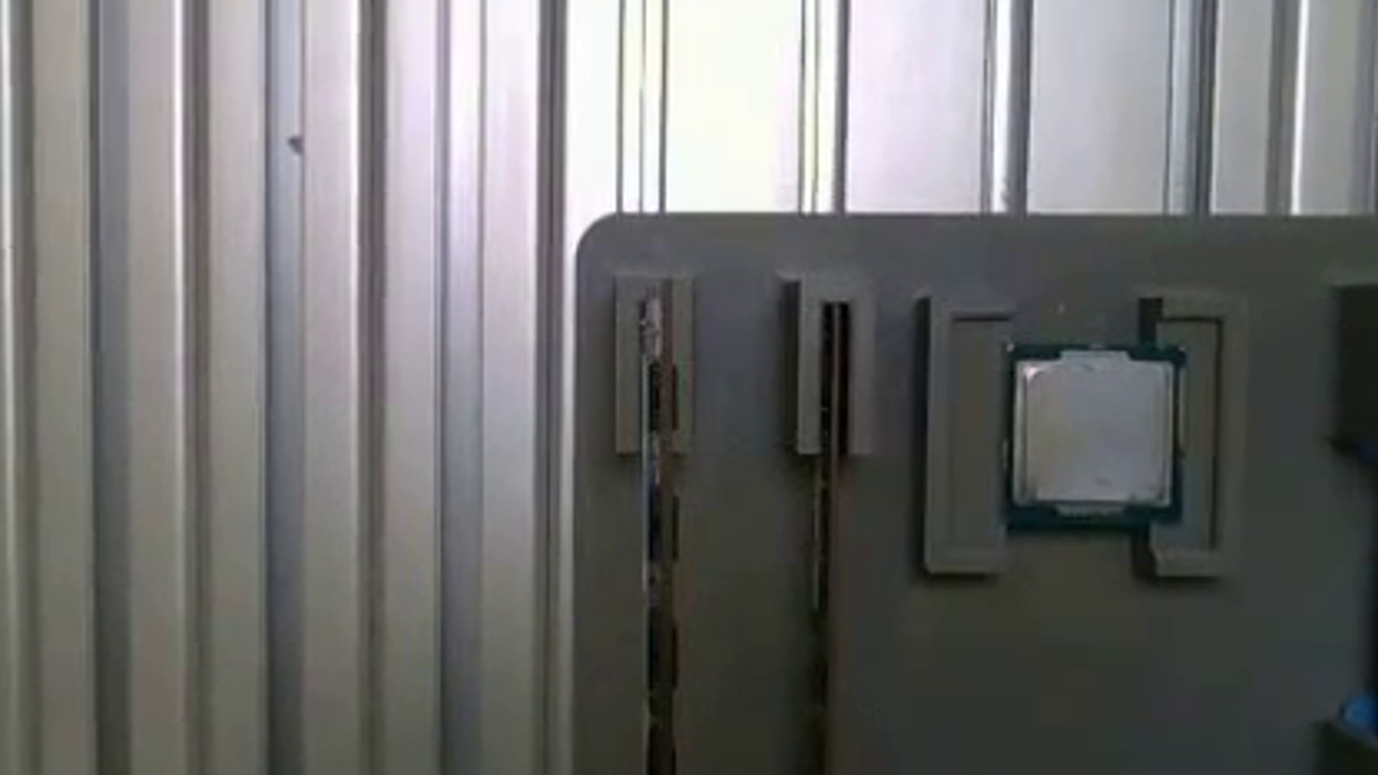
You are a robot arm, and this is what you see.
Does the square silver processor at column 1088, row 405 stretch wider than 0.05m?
No.
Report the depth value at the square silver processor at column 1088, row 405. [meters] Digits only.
0.265
